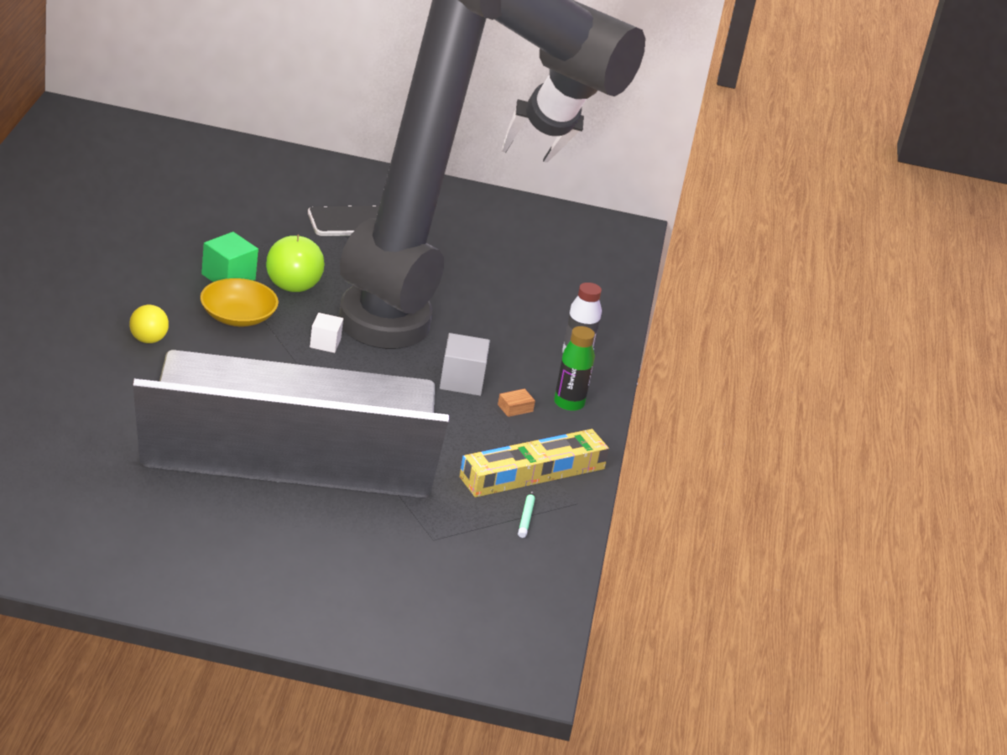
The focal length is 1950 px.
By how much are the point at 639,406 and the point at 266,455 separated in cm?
193.2

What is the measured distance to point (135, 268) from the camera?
2.739 metres

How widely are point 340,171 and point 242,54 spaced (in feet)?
0.771

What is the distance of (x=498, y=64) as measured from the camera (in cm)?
297.0

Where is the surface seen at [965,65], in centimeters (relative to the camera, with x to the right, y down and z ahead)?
(121.0, -81.9, 511.8)

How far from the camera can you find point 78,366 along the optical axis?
253.0 centimetres

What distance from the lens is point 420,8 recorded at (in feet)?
9.647

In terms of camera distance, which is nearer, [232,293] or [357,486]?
[357,486]

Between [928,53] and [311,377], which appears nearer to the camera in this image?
[311,377]

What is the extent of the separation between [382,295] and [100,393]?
39.9cm

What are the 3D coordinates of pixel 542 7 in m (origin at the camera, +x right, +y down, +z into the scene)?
(0.050, -0.473, 2.500)

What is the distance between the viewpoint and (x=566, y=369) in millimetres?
2579

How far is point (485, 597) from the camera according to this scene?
2.276 meters

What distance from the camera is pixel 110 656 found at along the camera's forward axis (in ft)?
10.927

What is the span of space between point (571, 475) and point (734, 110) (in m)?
3.106

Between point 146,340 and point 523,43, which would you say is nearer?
point 146,340

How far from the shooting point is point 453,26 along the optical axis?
97.62 inches
